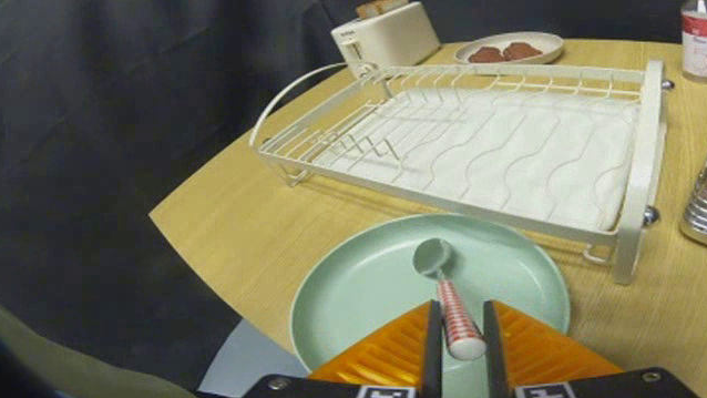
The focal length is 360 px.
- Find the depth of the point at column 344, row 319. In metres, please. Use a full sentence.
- The distance between the lens and the point at column 344, row 319 is 0.273 m.
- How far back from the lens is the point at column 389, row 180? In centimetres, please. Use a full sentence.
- Relative to the camera, the point at column 389, row 180 sits at a depth of 40.4 cm.
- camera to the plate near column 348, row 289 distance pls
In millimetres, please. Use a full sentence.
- Measured from the camera, the plate near column 348, row 289 is 294 mm away.
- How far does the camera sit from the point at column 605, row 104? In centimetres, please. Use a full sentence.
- Seen from the camera, the point at column 605, row 104 lies at a depth of 32.9 cm.
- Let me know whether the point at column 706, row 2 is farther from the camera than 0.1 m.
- Yes.
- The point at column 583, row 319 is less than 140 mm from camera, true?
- No.
